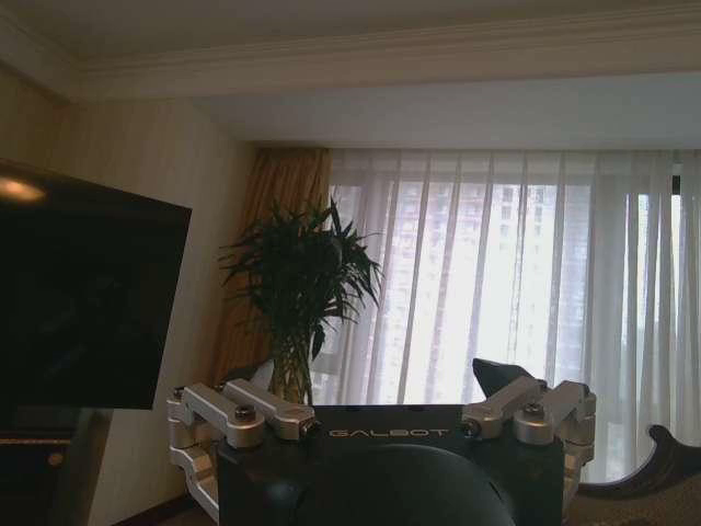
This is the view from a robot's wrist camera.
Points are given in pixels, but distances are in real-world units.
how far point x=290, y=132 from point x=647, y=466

2.28 meters.

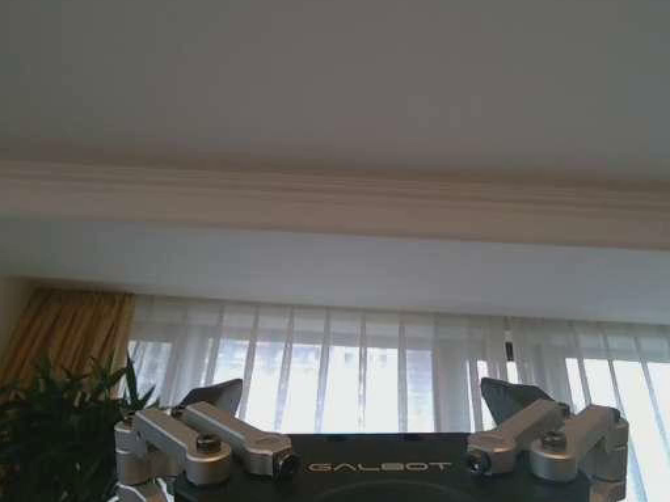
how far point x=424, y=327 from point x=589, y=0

1.71 meters.

